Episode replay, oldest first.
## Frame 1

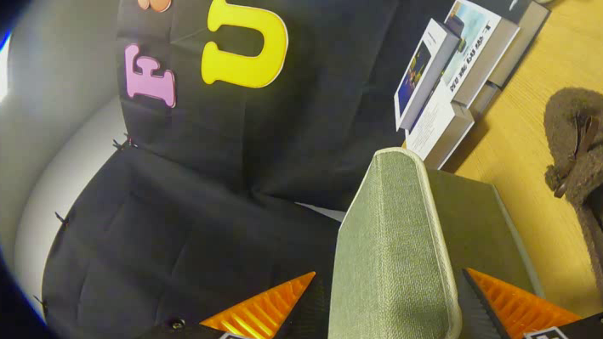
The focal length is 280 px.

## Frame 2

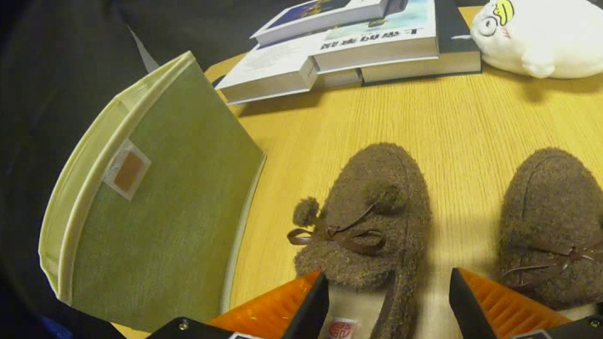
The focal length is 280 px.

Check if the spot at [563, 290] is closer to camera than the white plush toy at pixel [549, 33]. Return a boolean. True
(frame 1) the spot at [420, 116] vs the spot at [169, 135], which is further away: The spot at [169, 135].
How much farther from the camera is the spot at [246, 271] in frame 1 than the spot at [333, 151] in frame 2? 60.6 cm.
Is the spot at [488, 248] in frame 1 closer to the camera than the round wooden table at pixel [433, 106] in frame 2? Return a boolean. True
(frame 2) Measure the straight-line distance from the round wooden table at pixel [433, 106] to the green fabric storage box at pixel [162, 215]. 29.9 cm.
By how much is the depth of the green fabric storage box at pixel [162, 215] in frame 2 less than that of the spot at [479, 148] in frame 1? 14.9 cm.
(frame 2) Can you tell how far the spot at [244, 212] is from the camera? 31.0 cm.
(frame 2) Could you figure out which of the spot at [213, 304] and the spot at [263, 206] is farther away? The spot at [263, 206].
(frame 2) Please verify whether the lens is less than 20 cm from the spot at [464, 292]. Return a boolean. True
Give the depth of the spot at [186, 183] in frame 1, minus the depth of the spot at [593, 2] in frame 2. 97.4 cm.
